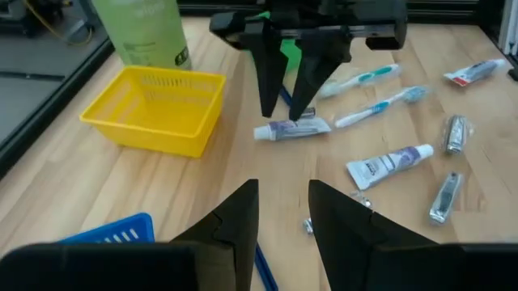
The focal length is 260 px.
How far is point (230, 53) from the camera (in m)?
0.488
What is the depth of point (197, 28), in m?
0.553
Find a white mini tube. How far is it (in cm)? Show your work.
Location: (279, 130)
Edges: (254, 133), (328, 125)
Apparent size = sqrt((328 - 254)^2 + (133 - 125)^2) = 74 px
Real size ≈ 10.2 cm
Distance = focal length * real size / apparent size = 260 * 10.2 / 74 = 35.8 cm
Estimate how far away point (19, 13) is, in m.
2.178
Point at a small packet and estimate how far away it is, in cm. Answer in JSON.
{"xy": [459, 128], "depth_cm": 34.0}
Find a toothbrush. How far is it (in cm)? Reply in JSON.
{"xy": [414, 93], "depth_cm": 40.0}
